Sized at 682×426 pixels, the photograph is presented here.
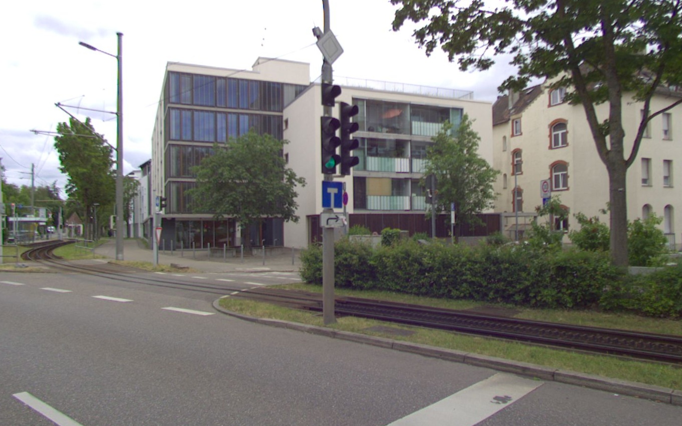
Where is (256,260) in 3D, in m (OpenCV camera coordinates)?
(-4.56, 2.48, 26.87)

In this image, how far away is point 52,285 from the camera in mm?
14262

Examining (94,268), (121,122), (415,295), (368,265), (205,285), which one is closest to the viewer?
(415,295)

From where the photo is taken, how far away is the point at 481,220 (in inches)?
1154

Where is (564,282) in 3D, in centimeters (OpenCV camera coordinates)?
(423, 128, 942)

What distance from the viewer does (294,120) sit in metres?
38.0

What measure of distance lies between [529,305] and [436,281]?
8.33 feet

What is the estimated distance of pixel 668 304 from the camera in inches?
318

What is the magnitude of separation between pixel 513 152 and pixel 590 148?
8.37 m

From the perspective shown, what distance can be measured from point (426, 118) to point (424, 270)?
3284 centimetres

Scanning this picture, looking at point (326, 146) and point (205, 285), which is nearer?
point (205, 285)

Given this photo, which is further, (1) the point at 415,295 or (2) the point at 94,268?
(2) the point at 94,268

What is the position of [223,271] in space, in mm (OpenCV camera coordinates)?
(-4884, 2357, 20758)

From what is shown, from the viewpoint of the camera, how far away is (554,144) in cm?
4222

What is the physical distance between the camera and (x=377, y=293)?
1161cm

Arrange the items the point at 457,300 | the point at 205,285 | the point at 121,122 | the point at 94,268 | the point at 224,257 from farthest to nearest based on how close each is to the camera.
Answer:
the point at 224,257, the point at 121,122, the point at 94,268, the point at 205,285, the point at 457,300

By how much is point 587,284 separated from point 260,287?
7.84 meters

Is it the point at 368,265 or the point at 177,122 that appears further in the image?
the point at 177,122

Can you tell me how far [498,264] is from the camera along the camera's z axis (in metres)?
10.5

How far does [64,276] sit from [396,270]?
39.7ft

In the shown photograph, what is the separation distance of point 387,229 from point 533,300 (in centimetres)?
411

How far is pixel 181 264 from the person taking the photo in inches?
944

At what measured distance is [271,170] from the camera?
3253cm
